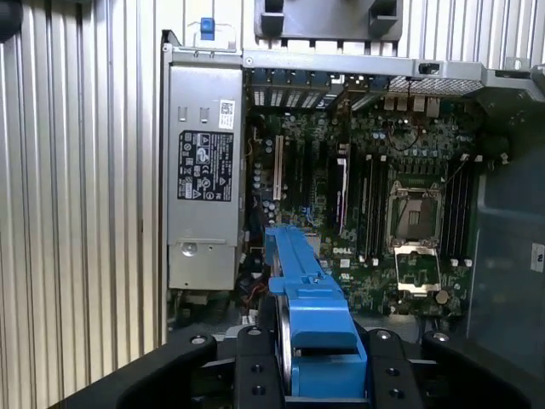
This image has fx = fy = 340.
the spot at pixel (524, 252) camera range	39.4 centimeters
the disk at (312, 315) camera range	11.1 centimeters
the spot at pixel (334, 72) camera range	31.2 centimeters
the spot at pixel (221, 108) camera range	31.1 centimeters
the spot at pixel (60, 106) camera range	47.1 centimeters
the spot at pixel (182, 259) camera range	32.4 centimeters
the spot at pixel (344, 173) depth (from camera)	39.7 centimeters
